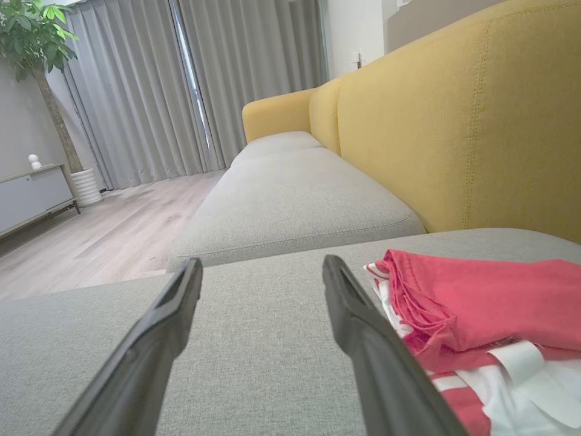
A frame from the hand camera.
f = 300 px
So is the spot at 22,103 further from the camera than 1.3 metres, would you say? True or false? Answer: True
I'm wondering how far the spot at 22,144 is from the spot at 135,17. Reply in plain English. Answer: 1.80 metres or so.
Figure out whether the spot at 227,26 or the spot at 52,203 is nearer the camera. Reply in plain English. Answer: Going with the spot at 52,203.
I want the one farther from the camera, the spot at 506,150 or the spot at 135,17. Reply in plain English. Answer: The spot at 135,17, it's more distant.
